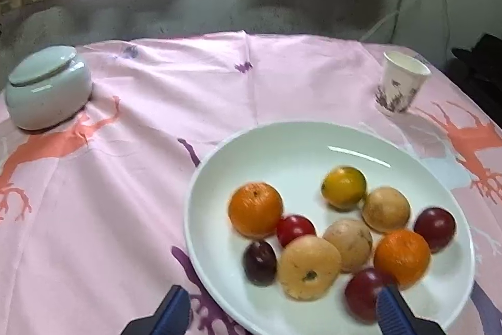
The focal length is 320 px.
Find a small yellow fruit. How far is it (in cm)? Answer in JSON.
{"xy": [344, 186], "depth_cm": 27.4}
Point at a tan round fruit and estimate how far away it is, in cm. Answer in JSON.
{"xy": [309, 261], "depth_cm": 21.1}
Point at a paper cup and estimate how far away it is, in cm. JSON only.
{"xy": [404, 74], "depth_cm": 38.2}
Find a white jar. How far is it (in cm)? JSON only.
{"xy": [50, 85], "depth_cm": 30.6}
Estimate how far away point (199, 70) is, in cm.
45.5
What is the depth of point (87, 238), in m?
0.243
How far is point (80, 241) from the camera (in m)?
0.240
